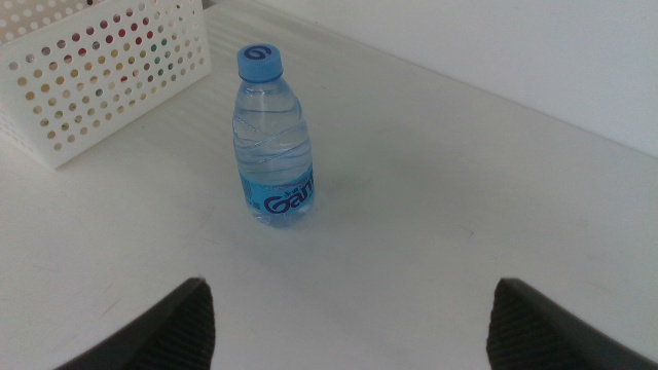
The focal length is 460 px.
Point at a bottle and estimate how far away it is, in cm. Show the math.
Pixel: (270, 132)
Edges: (234, 141), (307, 129)
Apparent size = sqrt((307 - 234)**2 + (141 - 129)**2) = 74 px
Actual size ~ 5.9 cm
Distance from the camera = focal length * actual size / apparent size = 460 * 5.9 / 74 = 36.7 cm
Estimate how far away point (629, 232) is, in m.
0.413
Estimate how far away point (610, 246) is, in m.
0.404
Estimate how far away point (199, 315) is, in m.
0.107
